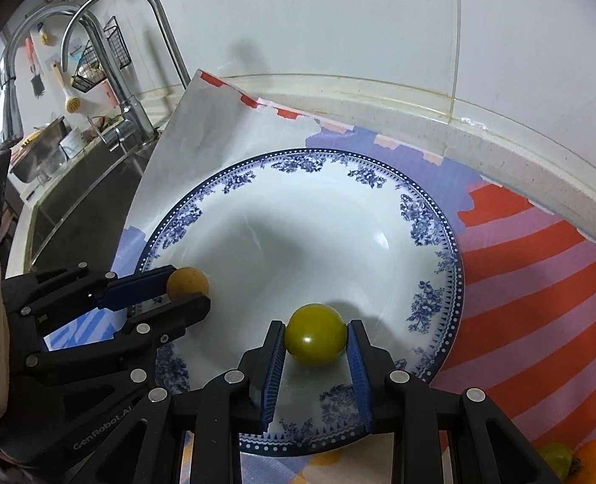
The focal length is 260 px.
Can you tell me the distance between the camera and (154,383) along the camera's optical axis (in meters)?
0.083

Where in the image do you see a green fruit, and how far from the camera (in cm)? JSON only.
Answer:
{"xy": [315, 334], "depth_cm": 10.6}

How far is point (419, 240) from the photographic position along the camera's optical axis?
143mm

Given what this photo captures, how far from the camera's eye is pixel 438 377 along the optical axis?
103 mm

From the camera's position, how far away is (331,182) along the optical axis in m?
0.192

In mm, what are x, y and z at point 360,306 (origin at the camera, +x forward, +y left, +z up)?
(132, -32, -34)

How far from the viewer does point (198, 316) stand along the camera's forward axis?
5.42 inches

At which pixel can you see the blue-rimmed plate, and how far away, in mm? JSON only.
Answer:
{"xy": [434, 237], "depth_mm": 140}

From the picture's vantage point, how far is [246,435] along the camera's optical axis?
3.69 inches

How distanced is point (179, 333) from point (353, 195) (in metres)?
0.142

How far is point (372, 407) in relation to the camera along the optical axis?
0.062 metres

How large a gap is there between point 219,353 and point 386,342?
0.293 ft

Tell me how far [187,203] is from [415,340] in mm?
194

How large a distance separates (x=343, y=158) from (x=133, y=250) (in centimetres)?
22.7

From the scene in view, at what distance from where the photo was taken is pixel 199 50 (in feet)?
0.939

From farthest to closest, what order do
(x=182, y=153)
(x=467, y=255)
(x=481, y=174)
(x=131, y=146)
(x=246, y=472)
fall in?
(x=131, y=146)
(x=182, y=153)
(x=481, y=174)
(x=467, y=255)
(x=246, y=472)

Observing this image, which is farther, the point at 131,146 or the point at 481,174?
the point at 131,146

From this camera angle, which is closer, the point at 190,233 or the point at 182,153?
the point at 190,233

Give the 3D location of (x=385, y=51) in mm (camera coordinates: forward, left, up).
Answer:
(162, -67, 158)
